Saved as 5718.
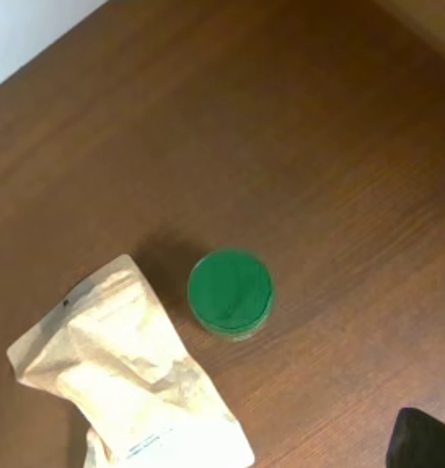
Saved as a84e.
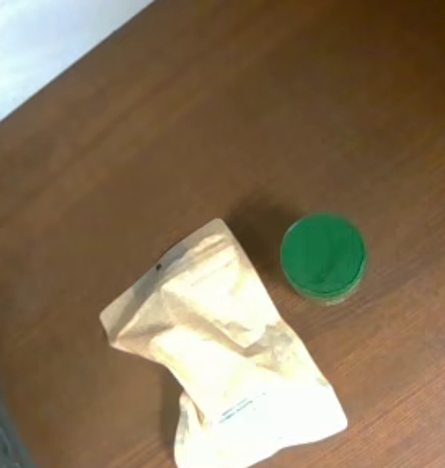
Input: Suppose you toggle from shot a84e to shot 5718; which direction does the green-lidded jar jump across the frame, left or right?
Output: left
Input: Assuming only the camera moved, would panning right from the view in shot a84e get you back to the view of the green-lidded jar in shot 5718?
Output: yes
